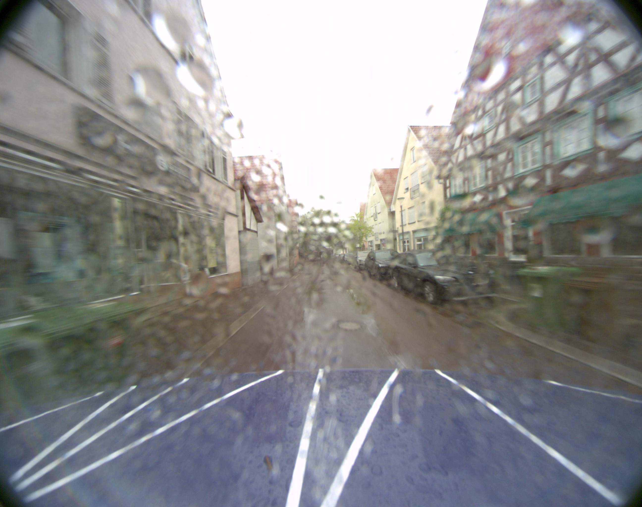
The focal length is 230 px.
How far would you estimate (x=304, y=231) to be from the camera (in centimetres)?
5098

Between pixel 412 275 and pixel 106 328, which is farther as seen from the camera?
pixel 412 275

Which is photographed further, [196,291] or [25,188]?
[196,291]

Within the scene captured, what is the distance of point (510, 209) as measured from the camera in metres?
10.0

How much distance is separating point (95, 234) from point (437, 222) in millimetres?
17879

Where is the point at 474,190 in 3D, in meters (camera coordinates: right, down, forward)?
(8.01, -3.46, 11.84)

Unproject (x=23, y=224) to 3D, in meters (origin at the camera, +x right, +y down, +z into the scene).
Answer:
(-4.93, -0.53, 3.72)

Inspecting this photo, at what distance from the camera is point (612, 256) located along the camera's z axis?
702 cm

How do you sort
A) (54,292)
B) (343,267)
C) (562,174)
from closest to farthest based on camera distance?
(54,292)
(562,174)
(343,267)

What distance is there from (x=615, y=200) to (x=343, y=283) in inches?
372

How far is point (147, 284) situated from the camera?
6598 millimetres

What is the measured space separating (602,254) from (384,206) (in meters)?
22.0

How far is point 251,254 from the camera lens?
12045 mm

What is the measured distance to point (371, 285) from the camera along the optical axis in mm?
10721

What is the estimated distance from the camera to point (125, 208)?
507 cm

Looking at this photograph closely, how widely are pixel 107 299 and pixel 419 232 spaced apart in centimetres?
1918

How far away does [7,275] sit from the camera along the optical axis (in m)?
3.66

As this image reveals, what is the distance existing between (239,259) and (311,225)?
4320cm

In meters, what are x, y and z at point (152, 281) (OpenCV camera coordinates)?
(-5.10, 0.78, 6.76)

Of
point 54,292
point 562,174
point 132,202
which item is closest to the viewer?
point 54,292

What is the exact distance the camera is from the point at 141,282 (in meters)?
6.34

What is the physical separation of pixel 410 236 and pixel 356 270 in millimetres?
5794
